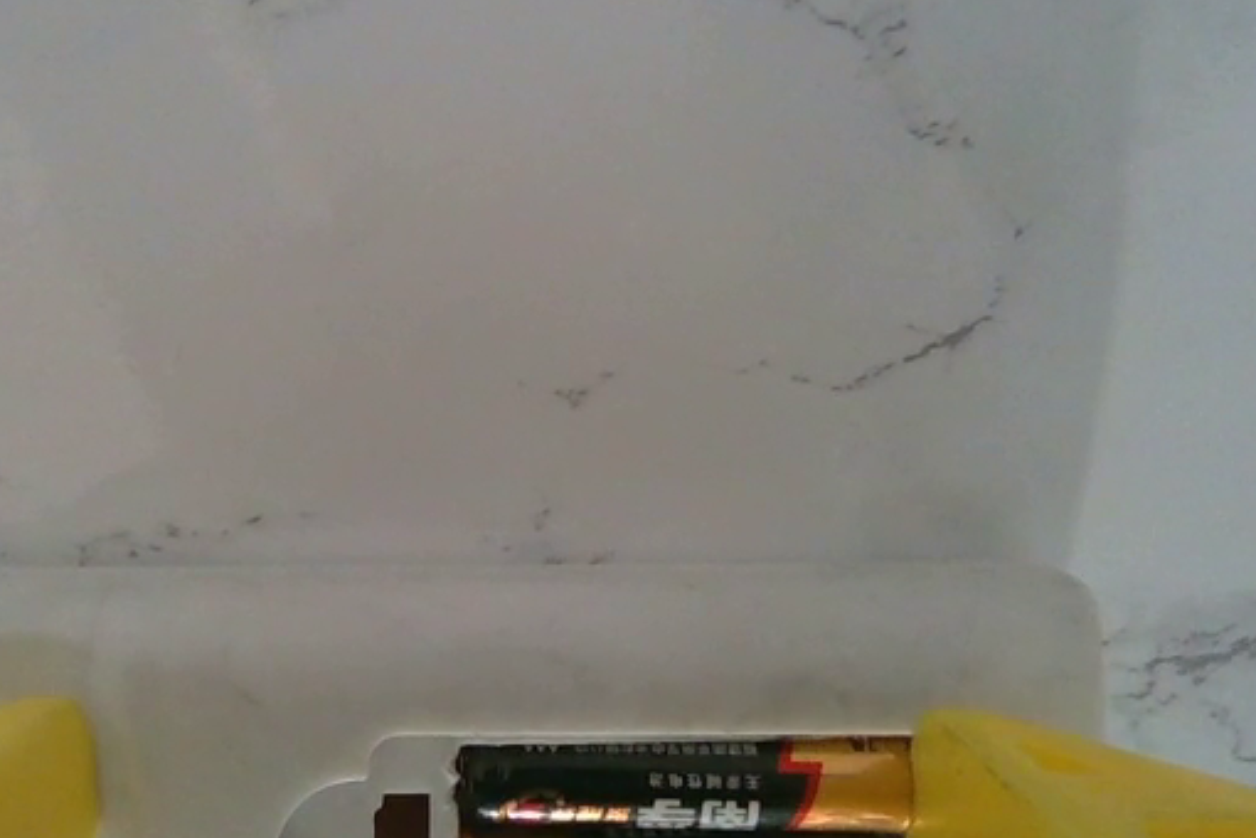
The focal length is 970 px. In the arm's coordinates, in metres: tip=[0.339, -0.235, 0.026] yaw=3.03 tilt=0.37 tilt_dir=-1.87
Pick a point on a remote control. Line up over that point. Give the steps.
Remote control: pixel (198, 666)
Where the gripper would land: (496, 754)
Error right in the image ≈ -0.027 m
Error up in the image ≈ 0.010 m
Image right, in the arm's axes = (cos(yaw), sin(yaw)) = (cos(3.03), sin(3.03)) = (-0.994, 0.111)
Image up, in the arm's axes = (-sin(yaw), cos(yaw)) = (-0.111, -0.994)
Move = error right * image right + error up * image up = -0.027 * (-0.994, 0.111) + 0.010 * (-0.111, -0.994) = (0.026, -0.013) m
Target = tip + move = (0.339, -0.235) + (0.026, -0.013) = (0.365, -0.248) m
Length of the move = sqrt(0.026^2 + (-0.013)^2) = 0.029 m
Lined up before the move (within 0.02 m)? 0.029 >= 0.02, so no
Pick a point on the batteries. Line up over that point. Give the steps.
Batteries: pixel (688, 814)
Where the gripper would land: (496, 754)
Error right in the image ≈ 0.019 m
Error up in the image ≈ -0.005 m
Image right, in the arm's axes = (cos(yaw), sin(yaw)) = (cos(3.03), sin(3.03)) = (-0.994, 0.111)
Image up, in the arm's axes = (-sin(yaw), cos(yaw)) = (-0.111, -0.994)
Move = error right * image right + error up * image up = 0.019 * (-0.994, 0.111) + (-0.005) * (-0.111, -0.994) = (-0.018, 0.007) m
Target = tip + move = (0.339, -0.235) + (-0.018, 0.007) = (0.321, -0.228) m
Length of the move = sqrt((-0.018)^2 + 0.007^2) = 0.019 m
Lined up before the move (within 0.02 m)? 0.019 < 0.02, so yes
